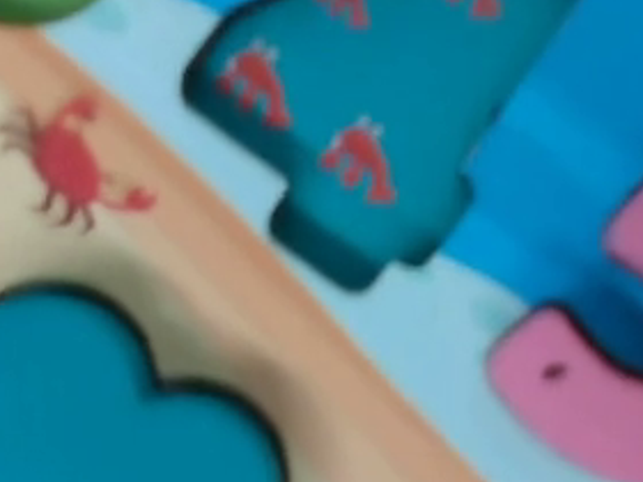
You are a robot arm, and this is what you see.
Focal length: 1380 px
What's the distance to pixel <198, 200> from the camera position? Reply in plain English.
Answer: The depth of pixel <198, 200> is 0.137 m.
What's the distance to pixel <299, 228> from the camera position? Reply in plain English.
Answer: The depth of pixel <299, 228> is 0.141 m.
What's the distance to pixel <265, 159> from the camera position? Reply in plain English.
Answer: The depth of pixel <265, 159> is 0.141 m.
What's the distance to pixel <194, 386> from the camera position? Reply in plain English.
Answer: The depth of pixel <194, 386> is 0.137 m.
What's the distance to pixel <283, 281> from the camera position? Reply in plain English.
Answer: The depth of pixel <283, 281> is 0.137 m.
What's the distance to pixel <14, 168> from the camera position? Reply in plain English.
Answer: The depth of pixel <14, 168> is 0.138 m.
